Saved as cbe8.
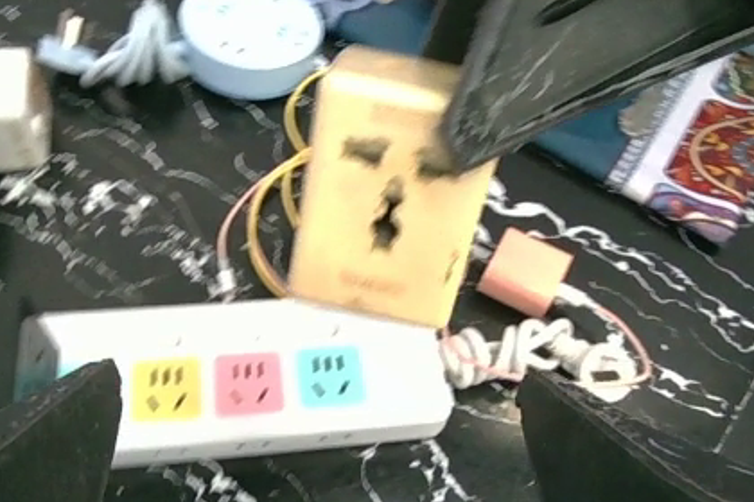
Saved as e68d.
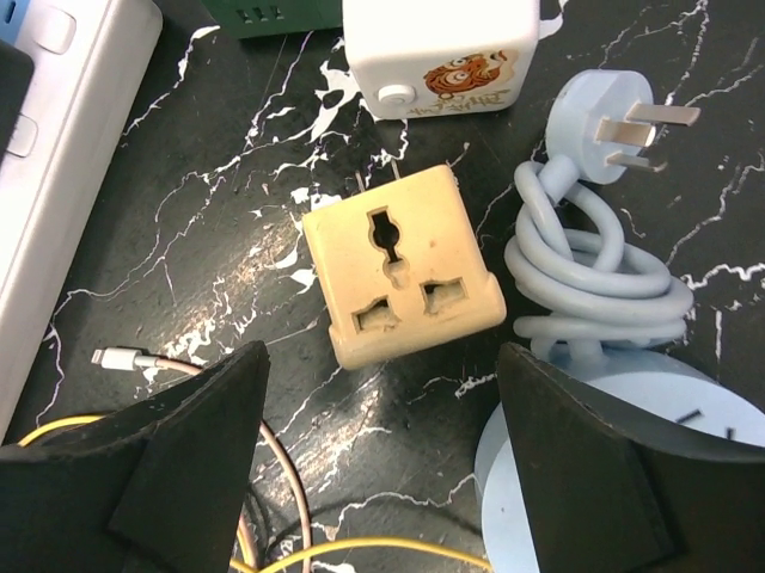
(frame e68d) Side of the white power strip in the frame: left.
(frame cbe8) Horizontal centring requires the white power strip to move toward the right.
